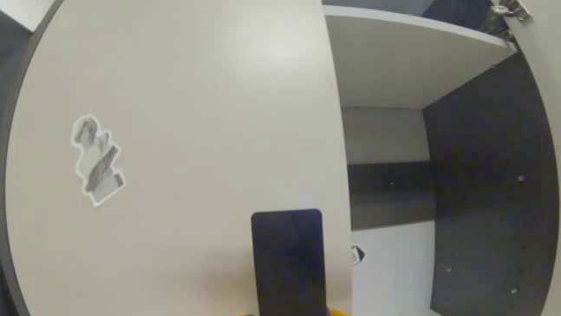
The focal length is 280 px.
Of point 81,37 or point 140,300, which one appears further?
point 81,37

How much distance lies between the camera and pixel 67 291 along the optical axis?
134 millimetres

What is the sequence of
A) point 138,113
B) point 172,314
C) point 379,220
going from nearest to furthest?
1. point 172,314
2. point 138,113
3. point 379,220

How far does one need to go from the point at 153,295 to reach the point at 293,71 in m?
0.184

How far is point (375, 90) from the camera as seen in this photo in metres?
0.377

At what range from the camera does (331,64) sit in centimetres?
17.6

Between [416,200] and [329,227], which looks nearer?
[329,227]

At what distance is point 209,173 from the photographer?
0.157m

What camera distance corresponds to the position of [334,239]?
14.8cm

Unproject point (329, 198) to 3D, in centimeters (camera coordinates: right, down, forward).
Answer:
(2.8, 2.6, 15.4)

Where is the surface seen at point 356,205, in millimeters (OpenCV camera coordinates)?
(122, 85, 424)

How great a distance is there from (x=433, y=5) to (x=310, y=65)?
38.2 cm

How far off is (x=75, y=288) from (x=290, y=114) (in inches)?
8.03

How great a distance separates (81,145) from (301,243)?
0.165 meters

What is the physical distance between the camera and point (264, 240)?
0.109m

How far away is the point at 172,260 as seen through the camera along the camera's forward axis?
0.471ft

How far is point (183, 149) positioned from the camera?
0.523 ft

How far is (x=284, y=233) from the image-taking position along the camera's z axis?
0.110 metres

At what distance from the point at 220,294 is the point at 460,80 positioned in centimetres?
40.7

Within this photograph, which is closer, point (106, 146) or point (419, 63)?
point (106, 146)

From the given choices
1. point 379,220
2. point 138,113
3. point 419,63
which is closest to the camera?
point 138,113

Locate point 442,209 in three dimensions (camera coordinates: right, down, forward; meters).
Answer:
(0.284, 0.098, 0.418)

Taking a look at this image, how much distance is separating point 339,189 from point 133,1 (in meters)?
0.255
